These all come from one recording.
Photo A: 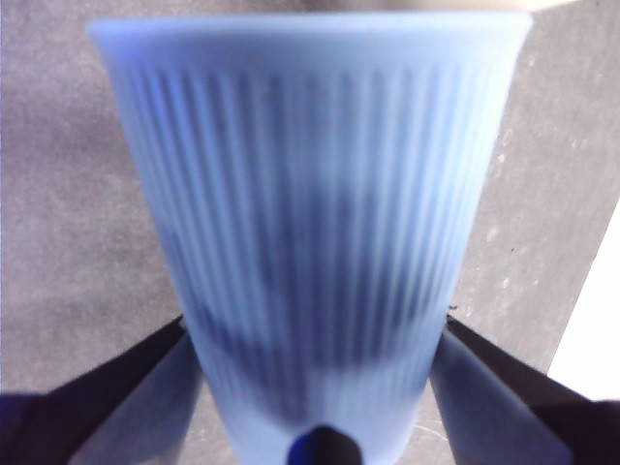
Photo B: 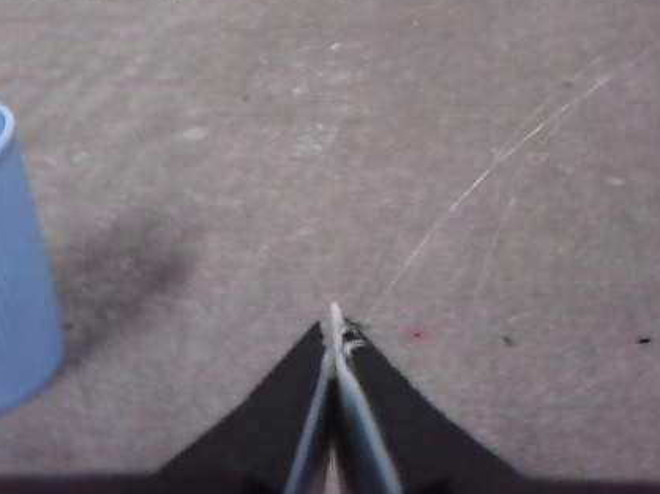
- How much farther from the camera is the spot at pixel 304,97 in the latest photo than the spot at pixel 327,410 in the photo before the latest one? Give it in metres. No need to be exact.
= 0.41
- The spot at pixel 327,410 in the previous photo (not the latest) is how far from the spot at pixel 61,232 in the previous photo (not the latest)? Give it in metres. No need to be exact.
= 0.13
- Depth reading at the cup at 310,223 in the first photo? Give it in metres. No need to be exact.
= 0.06
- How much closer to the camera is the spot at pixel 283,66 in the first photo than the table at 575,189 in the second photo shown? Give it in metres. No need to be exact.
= 0.32
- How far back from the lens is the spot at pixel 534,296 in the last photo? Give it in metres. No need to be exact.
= 0.31
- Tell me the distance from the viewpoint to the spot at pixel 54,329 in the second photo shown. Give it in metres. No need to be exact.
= 0.30
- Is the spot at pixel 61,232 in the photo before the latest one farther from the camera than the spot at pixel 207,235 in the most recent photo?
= No
